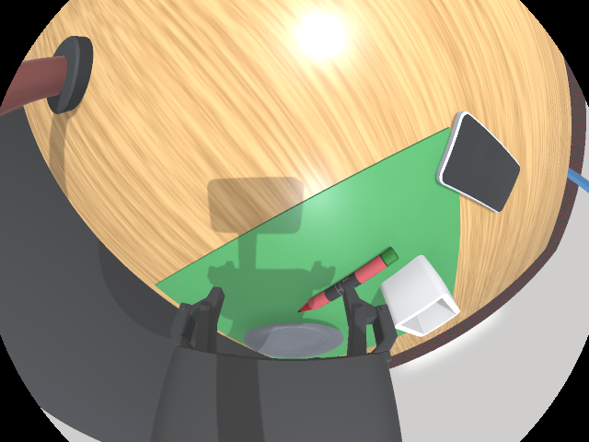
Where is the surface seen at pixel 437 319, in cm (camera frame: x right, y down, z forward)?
(20.8, 14.2, 20.7)

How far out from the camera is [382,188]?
0.509ft

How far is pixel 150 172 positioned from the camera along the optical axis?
0.145m

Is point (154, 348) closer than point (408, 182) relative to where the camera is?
No

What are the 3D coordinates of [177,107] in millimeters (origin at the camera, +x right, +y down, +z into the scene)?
(-92, -89, 117)

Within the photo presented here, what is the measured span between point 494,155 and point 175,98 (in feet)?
1.001

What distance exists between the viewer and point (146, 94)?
10.6 centimetres

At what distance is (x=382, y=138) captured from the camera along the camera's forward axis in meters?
0.135

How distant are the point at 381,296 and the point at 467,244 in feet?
0.484

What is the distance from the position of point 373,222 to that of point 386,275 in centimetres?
8.8

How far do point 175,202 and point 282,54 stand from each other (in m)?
0.155

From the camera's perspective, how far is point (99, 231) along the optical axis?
0.181m

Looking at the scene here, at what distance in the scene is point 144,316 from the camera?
0.372 m

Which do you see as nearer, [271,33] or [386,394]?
[386,394]

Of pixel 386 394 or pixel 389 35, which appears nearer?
pixel 386 394

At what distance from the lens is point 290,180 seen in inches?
6.09

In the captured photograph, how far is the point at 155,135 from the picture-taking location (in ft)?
0.417

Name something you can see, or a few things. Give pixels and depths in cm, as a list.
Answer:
- bin (418, 296): 17.3 cm
- plate (294, 340): 30.4 cm
- marker (352, 280): 20.0 cm
- phone (478, 164): 12.9 cm
